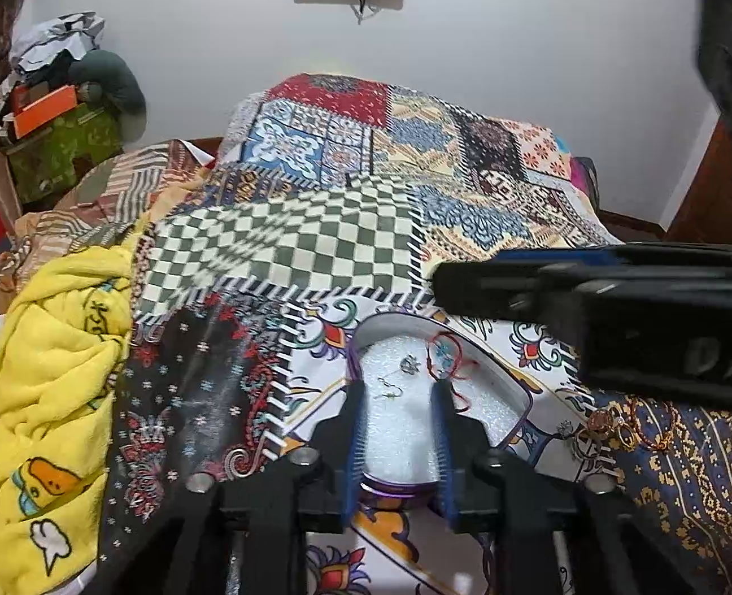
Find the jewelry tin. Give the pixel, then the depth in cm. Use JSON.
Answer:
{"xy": [505, 392], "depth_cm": 16.4}

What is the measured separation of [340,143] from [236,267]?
413mm

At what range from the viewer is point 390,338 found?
18.7 centimetres

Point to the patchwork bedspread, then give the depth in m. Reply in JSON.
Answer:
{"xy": [310, 256], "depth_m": 0.246}

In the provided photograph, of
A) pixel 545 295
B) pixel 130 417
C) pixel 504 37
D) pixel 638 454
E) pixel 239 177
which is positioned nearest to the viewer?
pixel 545 295

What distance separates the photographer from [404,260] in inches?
10.35

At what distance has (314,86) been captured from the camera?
1.944 feet

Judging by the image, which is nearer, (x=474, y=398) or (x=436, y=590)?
(x=436, y=590)

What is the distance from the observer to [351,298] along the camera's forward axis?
22.9 centimetres

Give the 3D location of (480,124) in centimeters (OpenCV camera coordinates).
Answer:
(23.8, -37.6, 65.4)

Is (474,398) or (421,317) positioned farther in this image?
(421,317)

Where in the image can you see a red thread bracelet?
(448,361)

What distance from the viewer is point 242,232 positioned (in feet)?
0.967

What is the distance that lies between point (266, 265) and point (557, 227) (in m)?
0.481

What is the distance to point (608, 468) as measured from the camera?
15.8cm

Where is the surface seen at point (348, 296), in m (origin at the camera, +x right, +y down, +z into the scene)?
(-0.011, -0.001, 0.231)

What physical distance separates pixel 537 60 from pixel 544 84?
0.395ft

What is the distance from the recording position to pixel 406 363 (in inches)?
7.06

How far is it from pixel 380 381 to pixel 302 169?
397 millimetres

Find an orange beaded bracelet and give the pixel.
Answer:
(662,443)

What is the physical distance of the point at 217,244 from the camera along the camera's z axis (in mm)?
292
